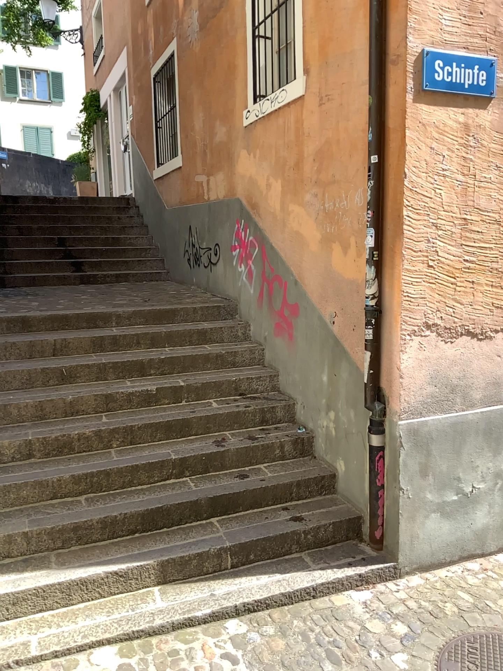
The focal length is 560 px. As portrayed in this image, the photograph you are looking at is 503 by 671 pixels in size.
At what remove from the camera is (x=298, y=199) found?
13.5 feet

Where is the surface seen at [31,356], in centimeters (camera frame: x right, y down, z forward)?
(-177, 18, 445)

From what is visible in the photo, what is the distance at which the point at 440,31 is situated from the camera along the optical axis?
301 cm

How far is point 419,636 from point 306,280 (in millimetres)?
2342

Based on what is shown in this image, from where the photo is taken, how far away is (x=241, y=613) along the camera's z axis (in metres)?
2.95

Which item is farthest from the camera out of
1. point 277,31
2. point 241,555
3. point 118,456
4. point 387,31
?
point 277,31

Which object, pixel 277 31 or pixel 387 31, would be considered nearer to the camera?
pixel 387 31

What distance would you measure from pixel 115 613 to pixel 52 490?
922 mm

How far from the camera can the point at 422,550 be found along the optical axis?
11.2 feet

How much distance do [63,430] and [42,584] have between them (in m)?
1.03

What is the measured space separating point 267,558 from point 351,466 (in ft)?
2.66

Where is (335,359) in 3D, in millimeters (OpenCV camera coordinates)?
(564, 174, 3799)

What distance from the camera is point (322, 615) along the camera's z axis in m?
2.95

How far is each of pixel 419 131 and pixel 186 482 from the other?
254 cm

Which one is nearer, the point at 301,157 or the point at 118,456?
the point at 118,456

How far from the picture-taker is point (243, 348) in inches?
190

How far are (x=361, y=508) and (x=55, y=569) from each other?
1860 mm

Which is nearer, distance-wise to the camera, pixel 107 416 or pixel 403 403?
pixel 403 403

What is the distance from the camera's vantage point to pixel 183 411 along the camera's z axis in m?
4.12

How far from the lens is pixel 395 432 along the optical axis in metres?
3.25

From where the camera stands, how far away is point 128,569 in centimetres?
304

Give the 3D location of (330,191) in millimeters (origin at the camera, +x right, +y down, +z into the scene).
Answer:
(515, -944, 3701)

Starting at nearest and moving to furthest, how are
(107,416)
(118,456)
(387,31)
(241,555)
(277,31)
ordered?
1. (387,31)
2. (241,555)
3. (118,456)
4. (107,416)
5. (277,31)
